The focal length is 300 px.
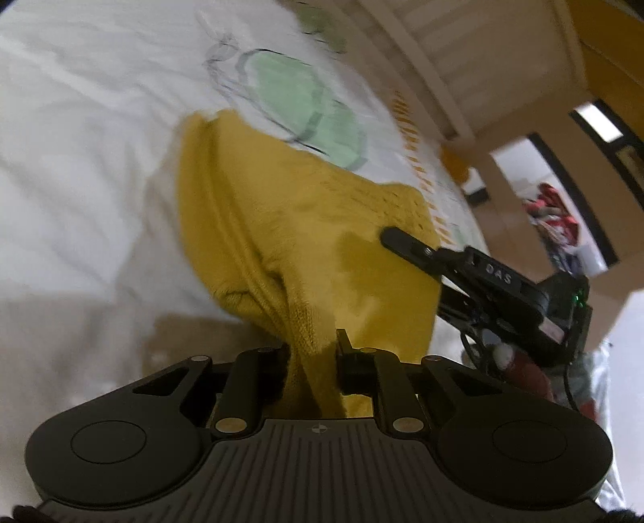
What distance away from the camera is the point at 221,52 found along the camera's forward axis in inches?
11.09

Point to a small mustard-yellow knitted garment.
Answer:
(290, 209)

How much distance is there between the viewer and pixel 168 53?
201 mm

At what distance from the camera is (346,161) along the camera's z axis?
390mm

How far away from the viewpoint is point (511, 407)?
5.9 cm

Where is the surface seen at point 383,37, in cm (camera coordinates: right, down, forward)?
(24.6, -88.6, 86.7)

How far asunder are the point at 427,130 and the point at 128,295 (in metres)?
1.307

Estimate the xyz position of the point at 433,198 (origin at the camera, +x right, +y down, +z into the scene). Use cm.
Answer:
(31.0, -19.3, 75.4)

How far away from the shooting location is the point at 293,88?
36.8 centimetres

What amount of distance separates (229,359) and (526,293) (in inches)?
7.88

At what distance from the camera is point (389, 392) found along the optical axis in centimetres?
7.4

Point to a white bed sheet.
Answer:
(81, 121)

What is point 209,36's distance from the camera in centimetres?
27.3

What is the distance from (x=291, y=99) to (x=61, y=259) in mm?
348

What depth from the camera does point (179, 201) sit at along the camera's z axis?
15.6 cm

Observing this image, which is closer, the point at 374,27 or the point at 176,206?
the point at 176,206

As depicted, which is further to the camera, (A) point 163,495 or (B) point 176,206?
(B) point 176,206

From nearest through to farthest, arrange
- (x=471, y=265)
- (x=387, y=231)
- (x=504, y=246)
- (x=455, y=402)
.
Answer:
1. (x=455, y=402)
2. (x=471, y=265)
3. (x=387, y=231)
4. (x=504, y=246)

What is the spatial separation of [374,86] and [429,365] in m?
0.965

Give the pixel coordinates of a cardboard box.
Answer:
(523,225)
